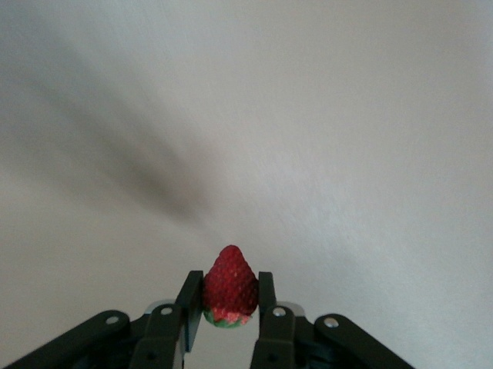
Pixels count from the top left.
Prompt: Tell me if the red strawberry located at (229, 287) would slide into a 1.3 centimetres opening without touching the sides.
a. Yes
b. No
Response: b

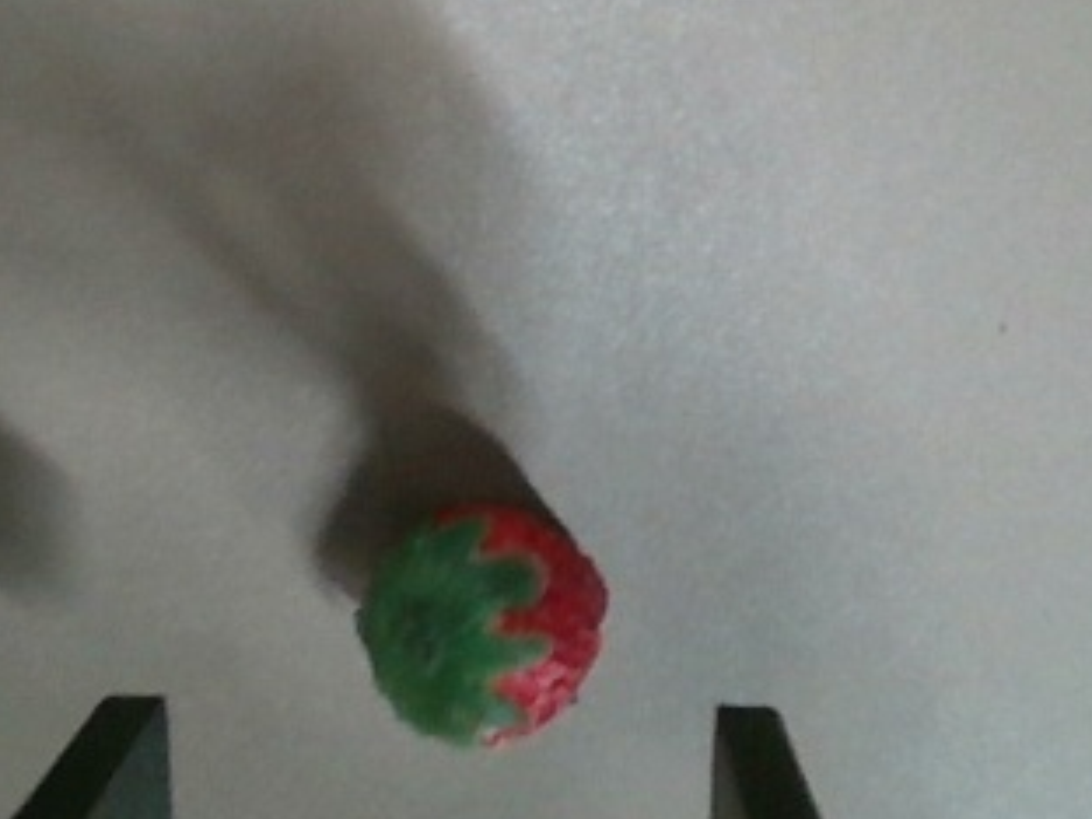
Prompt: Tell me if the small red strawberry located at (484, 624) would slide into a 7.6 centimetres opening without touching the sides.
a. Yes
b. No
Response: a

